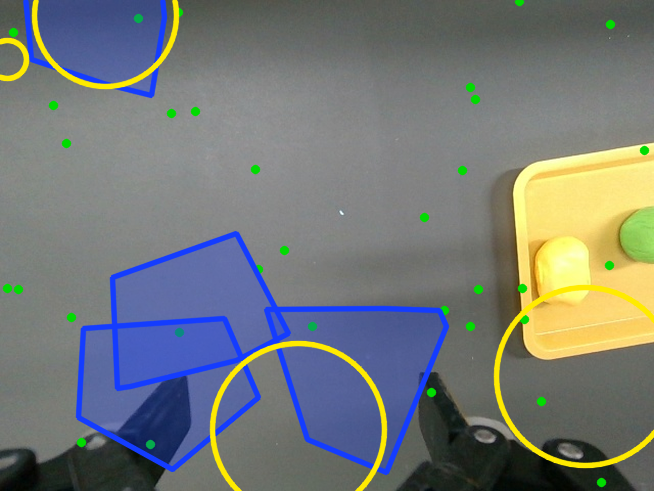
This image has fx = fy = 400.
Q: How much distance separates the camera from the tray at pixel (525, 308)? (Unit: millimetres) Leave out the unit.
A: 521
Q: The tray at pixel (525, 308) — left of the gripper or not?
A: no
